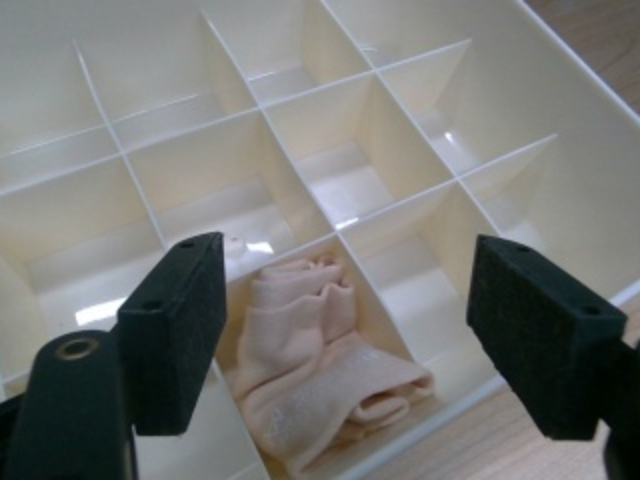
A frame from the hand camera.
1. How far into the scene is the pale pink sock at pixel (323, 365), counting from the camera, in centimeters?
14.8 centimeters from the camera.
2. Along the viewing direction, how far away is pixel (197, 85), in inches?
Close to 9.2 inches.
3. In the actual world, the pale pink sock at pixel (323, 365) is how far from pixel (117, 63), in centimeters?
That's roughly 16.8 centimeters.
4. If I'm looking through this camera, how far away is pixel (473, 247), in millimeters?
185 millimeters.
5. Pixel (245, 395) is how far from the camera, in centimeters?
Depth: 14.5 centimeters.
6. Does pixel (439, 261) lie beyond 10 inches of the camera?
No
